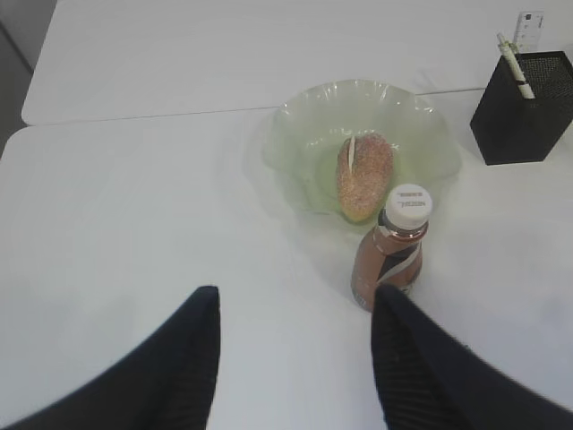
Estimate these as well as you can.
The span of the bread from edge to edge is 2.5 in.
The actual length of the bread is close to 4.0 in.
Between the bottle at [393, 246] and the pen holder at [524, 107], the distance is 9.6 in.
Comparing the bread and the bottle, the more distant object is the bread.
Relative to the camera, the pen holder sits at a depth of 18.3 in.
